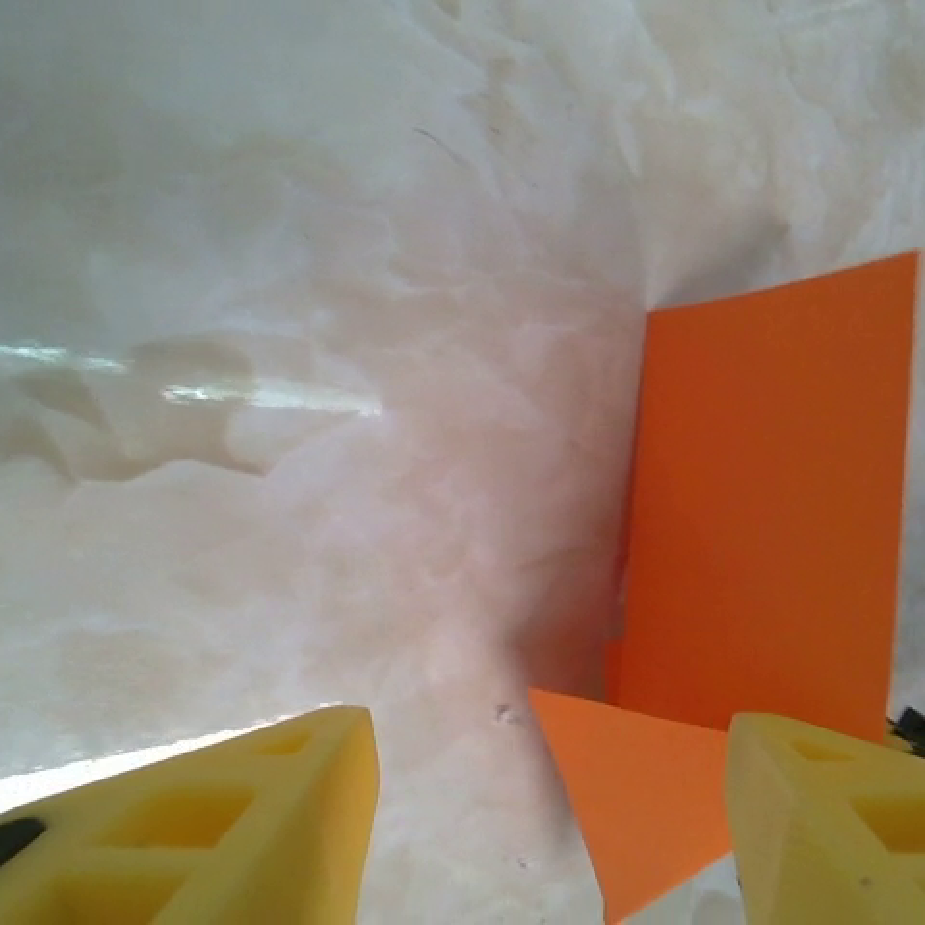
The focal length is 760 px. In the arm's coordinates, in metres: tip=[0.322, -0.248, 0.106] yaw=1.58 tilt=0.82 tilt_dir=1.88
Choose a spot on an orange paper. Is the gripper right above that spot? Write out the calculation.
Orange paper: pixel (775, 394)
Where the gripper would land: (234, 561)
Error right in the image ~ 0.120 m
Error up in the image ~ 0.029 m
Image right, in the arm's axes = (cos(yaw), sin(yaw)) = (cos(1.58), sin(1.58)) = (-0.009, 1.000)
Image up, in the arm's axes = (-sin(yaw), cos(yaw)) = (-1.000, -0.009)
Move = error right * image right + error up * image up = 0.120 * (-0.009, 1.000) + 0.029 * (-1.000, -0.009) = (-0.030, 0.120) m
Target = tip + move = (0.322, -0.248) + (-0.030, 0.120) = (0.292, -0.128) m
Length of the move = sqrt((-0.030)**2 + 0.120**2) = 0.124 m
Lined up (within 0.02 m)? 0.124 >= 0.02, so no
